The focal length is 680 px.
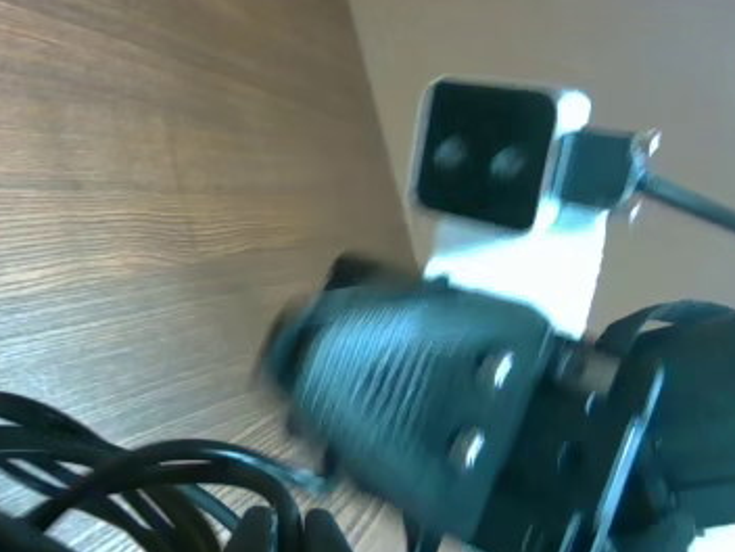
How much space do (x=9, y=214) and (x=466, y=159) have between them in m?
0.23

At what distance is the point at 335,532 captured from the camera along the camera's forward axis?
8.4 centimetres

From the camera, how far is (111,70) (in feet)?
1.32

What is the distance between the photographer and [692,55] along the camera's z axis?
75.7 centimetres

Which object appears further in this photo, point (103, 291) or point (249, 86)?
point (249, 86)

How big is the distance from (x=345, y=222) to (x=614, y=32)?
370 millimetres

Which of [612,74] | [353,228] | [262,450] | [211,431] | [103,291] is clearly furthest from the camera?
[612,74]

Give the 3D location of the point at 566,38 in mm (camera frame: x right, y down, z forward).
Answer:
(220, -265, 793)

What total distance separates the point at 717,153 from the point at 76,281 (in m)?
0.68

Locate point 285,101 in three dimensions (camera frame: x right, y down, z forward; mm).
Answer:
(-77, -159, 622)

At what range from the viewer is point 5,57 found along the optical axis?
0.33m

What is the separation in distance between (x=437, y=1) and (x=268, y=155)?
0.39 metres

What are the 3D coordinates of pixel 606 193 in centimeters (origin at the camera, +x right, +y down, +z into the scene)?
(6.6, -2.3, 19.7)

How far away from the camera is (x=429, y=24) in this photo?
0.84 meters

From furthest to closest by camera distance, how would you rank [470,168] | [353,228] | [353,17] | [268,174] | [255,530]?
[353,17] → [353,228] → [268,174] → [470,168] → [255,530]

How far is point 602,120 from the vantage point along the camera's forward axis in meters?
0.79

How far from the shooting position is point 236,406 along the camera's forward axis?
0.45 metres

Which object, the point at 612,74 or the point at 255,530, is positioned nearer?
the point at 255,530

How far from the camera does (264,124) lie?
22.50 inches

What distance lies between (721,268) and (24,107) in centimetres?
71.9

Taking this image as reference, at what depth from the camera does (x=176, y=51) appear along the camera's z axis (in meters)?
0.47

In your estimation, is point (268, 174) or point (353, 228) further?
point (353, 228)

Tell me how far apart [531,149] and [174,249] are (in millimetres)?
280
